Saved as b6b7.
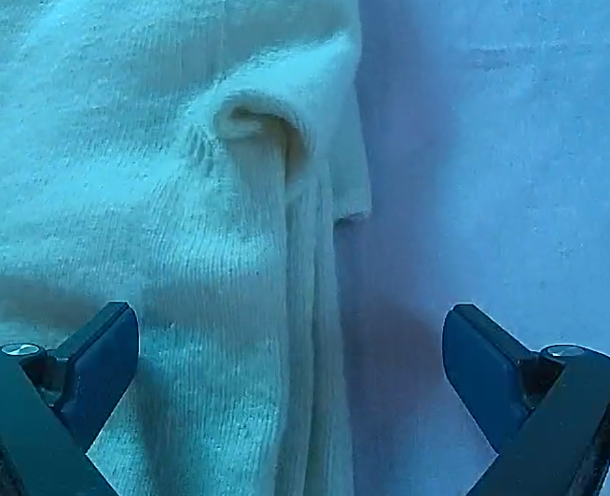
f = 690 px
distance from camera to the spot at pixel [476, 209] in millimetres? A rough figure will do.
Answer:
192 mm.
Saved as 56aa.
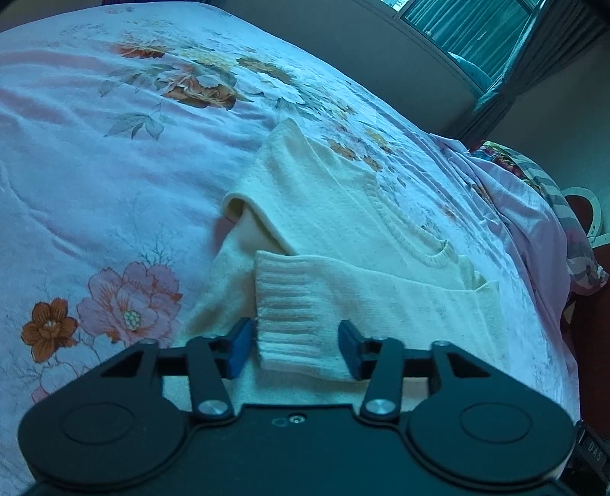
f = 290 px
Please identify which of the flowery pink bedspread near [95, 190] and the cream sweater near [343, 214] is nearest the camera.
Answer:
The flowery pink bedspread.
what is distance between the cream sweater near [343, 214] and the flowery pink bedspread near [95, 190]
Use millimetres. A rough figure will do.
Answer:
214 mm.
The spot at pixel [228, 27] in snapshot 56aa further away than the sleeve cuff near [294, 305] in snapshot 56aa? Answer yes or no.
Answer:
Yes.
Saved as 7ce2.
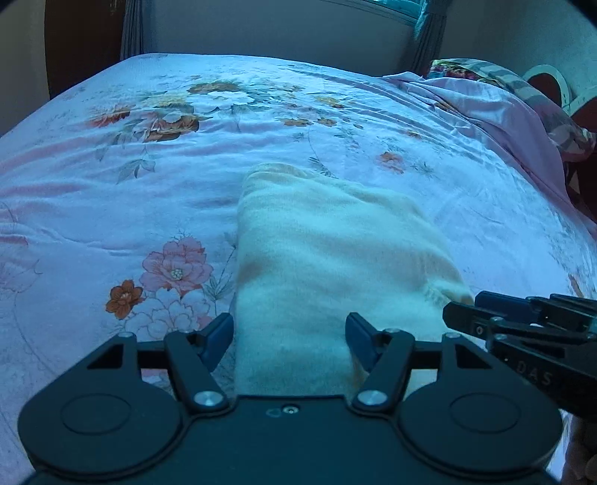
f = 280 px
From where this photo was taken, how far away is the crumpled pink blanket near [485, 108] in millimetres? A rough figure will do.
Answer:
636 mm.
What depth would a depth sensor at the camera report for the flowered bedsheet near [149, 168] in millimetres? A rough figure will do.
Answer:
299 mm.
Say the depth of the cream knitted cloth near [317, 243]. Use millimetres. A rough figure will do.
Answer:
204 mm.
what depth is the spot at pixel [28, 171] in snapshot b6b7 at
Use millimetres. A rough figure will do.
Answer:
216 mm.
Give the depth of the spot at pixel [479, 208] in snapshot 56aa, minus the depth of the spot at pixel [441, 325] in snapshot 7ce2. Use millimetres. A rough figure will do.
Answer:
549 mm.
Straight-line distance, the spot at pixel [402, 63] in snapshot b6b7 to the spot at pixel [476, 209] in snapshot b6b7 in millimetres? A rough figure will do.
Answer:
64 mm.
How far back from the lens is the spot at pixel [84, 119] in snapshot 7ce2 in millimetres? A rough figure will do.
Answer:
381 mm.
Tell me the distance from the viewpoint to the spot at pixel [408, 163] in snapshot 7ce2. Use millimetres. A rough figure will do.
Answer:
409 mm.
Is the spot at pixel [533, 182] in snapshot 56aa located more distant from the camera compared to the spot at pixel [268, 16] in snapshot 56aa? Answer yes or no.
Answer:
No.
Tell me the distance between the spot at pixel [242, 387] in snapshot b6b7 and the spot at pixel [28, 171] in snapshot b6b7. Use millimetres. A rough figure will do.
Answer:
109 mm.
